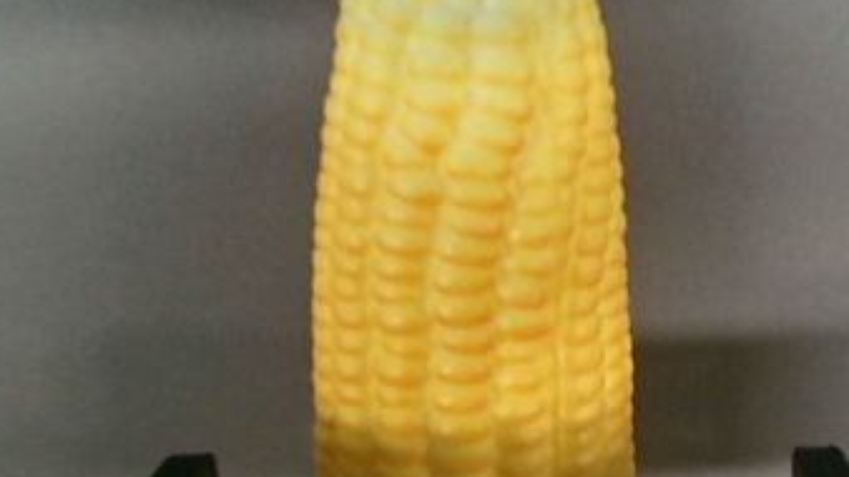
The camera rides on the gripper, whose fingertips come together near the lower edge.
Gripper needs to face the corn. What's the shift across and up/down?
a) 3 mm to the left / 41 mm up
b) 3 mm to the left / 41 mm down
a) 3 mm to the left / 41 mm up
